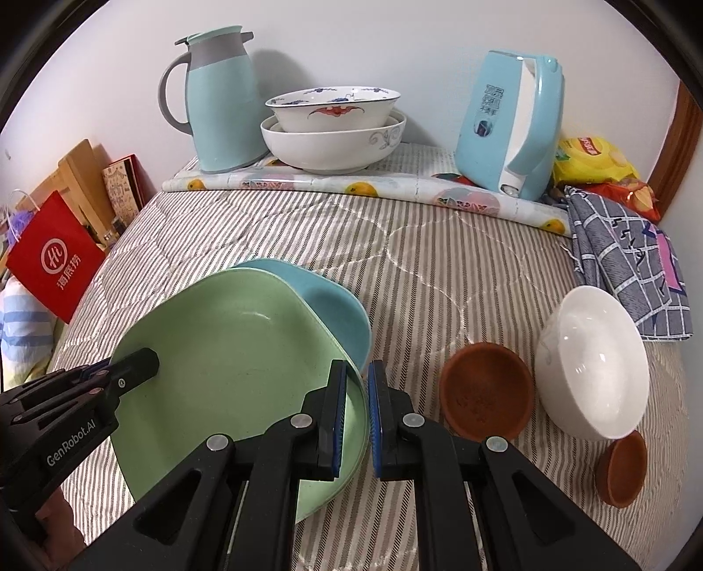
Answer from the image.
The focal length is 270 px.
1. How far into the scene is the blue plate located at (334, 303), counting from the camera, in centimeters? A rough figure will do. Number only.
18
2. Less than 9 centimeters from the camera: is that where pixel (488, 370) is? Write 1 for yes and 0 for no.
0
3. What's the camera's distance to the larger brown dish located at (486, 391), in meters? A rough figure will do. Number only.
0.17
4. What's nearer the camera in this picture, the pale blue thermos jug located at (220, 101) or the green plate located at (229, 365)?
green plate
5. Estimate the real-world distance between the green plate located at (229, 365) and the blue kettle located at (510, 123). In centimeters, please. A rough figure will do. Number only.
36
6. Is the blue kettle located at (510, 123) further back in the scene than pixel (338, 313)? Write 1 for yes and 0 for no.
1
